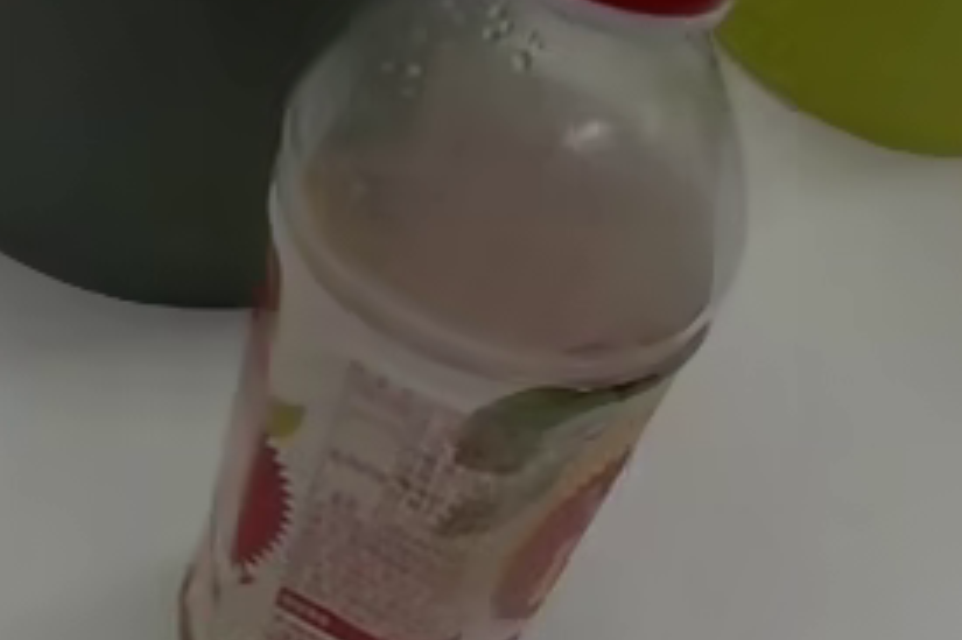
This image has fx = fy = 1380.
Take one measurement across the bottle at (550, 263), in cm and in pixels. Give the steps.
Real size: about 6.3 cm
Edges: (271, 202), (719, 301)
Size in the image = sqrt((719 - 271)^2 + (301 - 202)^2) = 459 px
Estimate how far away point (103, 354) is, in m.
0.344
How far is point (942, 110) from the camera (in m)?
0.478
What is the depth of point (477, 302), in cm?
17.5
